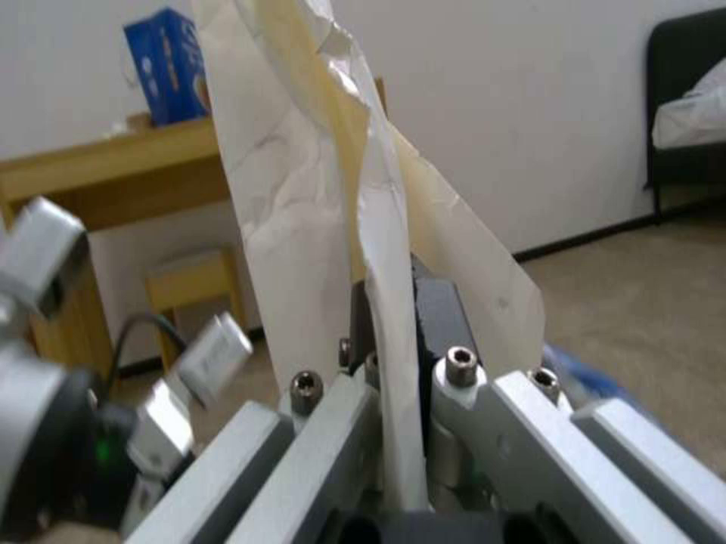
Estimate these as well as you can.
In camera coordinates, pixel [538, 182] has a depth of 2009 mm.
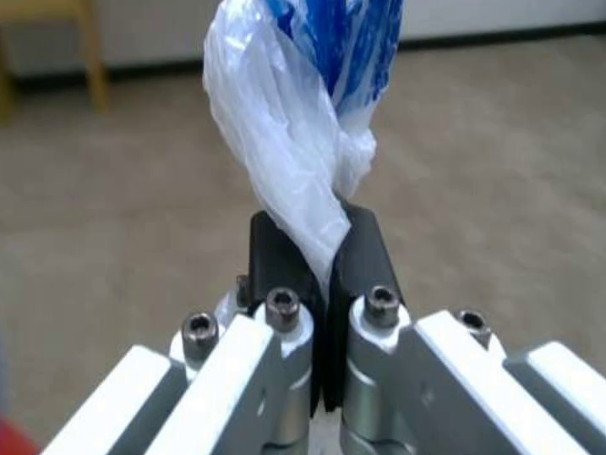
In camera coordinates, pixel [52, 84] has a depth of 1467 mm.
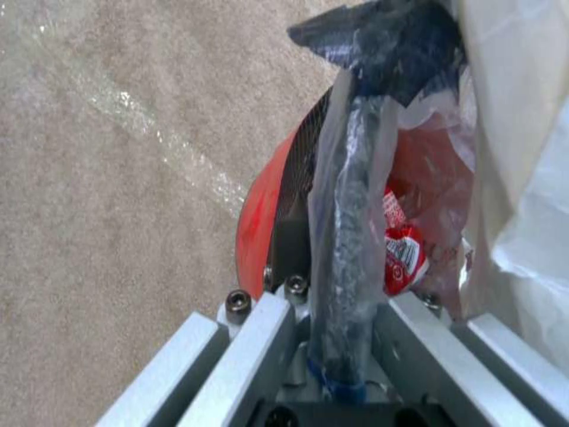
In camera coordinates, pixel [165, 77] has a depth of 456 mm.
